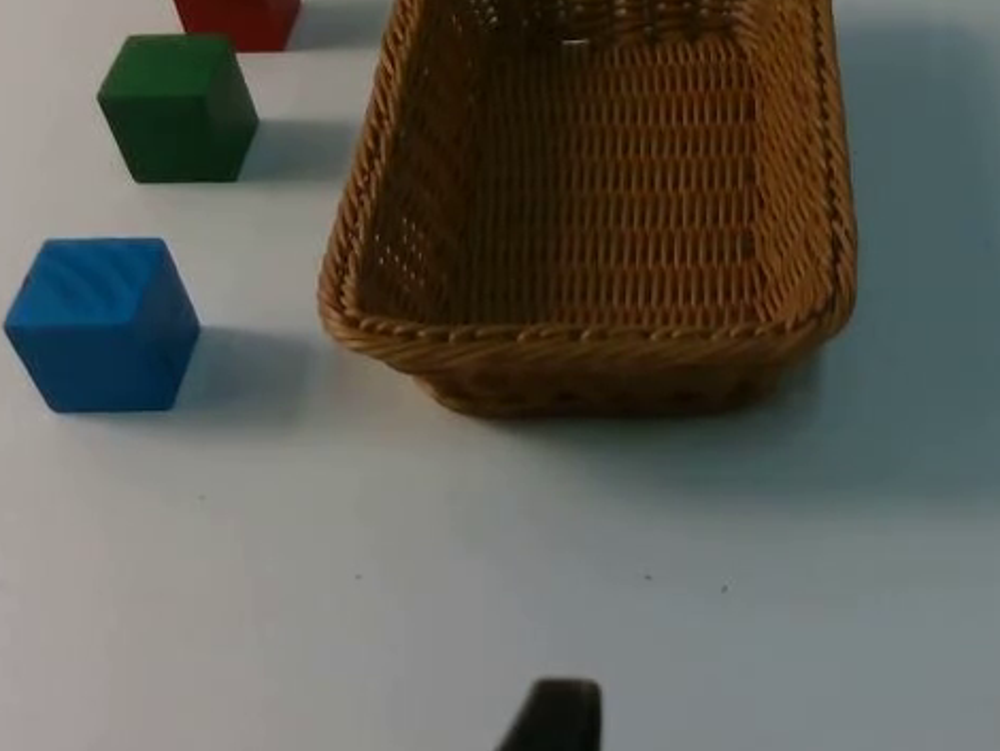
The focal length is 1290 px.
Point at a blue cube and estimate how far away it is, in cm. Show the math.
Location: (103, 326)
Opposite edges: (102, 239), (102, 411)
Apparent size = 411 - 239 = 172 px
True size ~ 6.9 cm
Depth = focal length * true size / apparent size = 1290 * 6.9 / 172 = 51.8 cm
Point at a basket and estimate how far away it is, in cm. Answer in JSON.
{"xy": [594, 220], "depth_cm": 59.0}
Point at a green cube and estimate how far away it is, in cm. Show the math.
Location: (173, 96)
Opposite edges: (103, 108), (254, 108)
Apparent size = 254 - 103 = 151 px
True size ~ 7.1 cm
Depth = focal length * true size / apparent size = 1290 * 7.1 / 151 = 60.7 cm
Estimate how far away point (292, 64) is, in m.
0.693
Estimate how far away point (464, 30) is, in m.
0.647
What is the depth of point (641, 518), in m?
0.486
